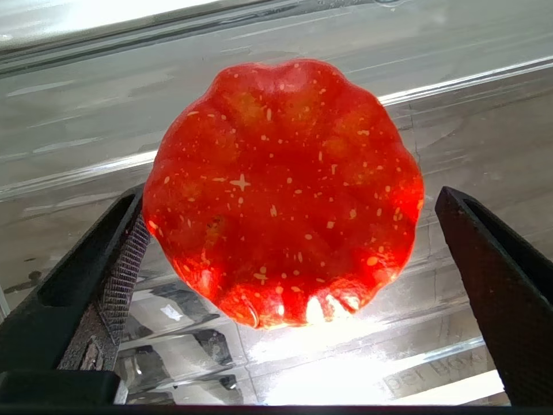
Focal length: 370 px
**Question:** Depth to point (48, 161), please.
**Answer:** 20.3 cm

**Question:** Okay, point (56, 244) versus point (525, 153): which one's closer to the camera?
**Answer:** point (56, 244)

**Question:** How far off is point (527, 156) from point (56, 244)?
**Answer:** 30.1 cm

**Question:** how far away is point (420, 139) from the camera in this shot
**Answer:** 23.5 cm

**Question:** Camera-to-point (527, 156) range?
**Answer:** 24.7 cm

**Question:** How much distance lies between point (525, 153) and point (48, 161), point to point?
**Answer:** 29.5 cm

